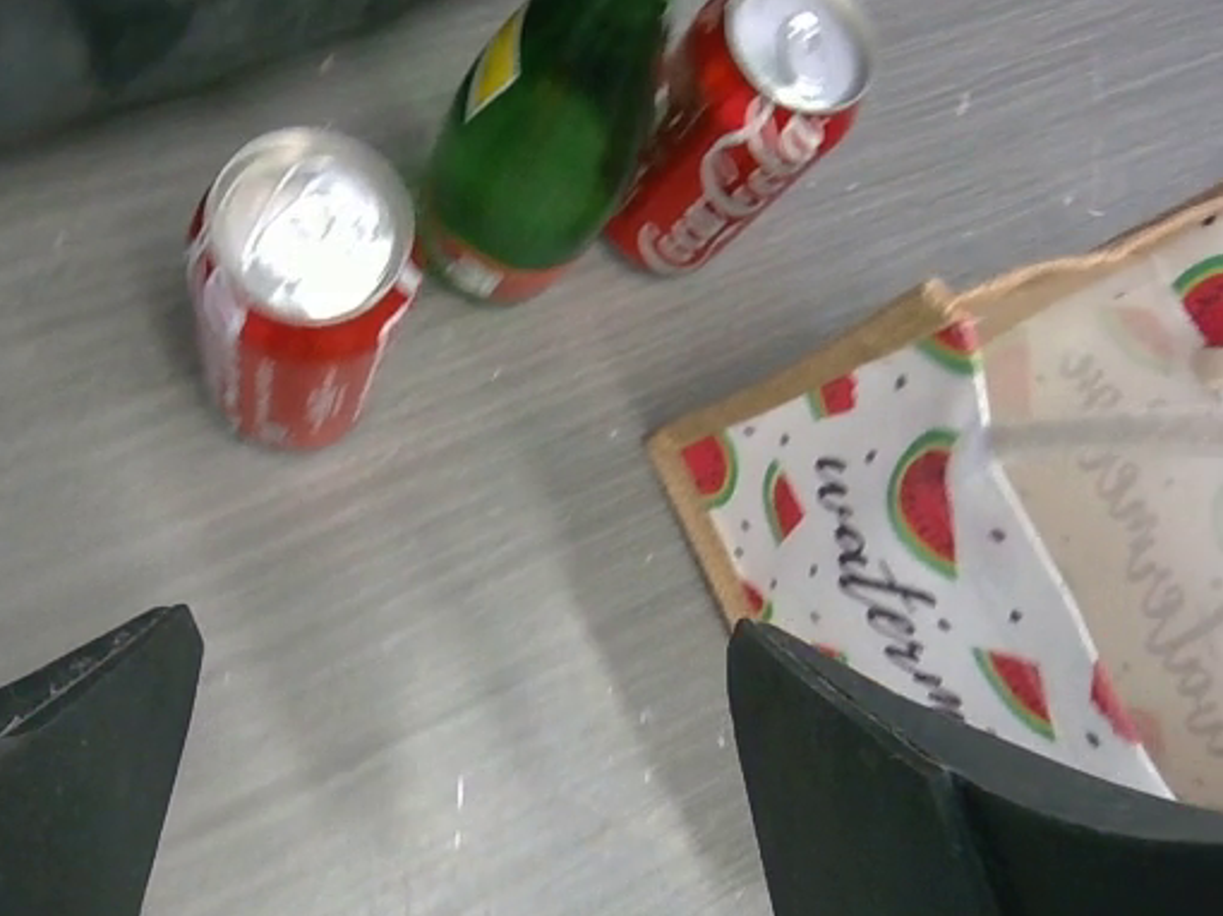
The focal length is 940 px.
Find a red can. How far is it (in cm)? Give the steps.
Location: (300, 272)
Edges: (193, 300), (417, 275)
Apparent size = √((417 - 193)² + (300 - 275)²) = 225 px
True size ≈ 6.2 cm
Depth = focal length × true size / apparent size = 940 × 6.2 / 225 = 25.9 cm
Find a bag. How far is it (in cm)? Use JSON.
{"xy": [984, 497], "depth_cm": 25.2}
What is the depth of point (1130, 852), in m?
0.060
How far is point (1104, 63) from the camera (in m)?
0.495
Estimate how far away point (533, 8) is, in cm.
26.2
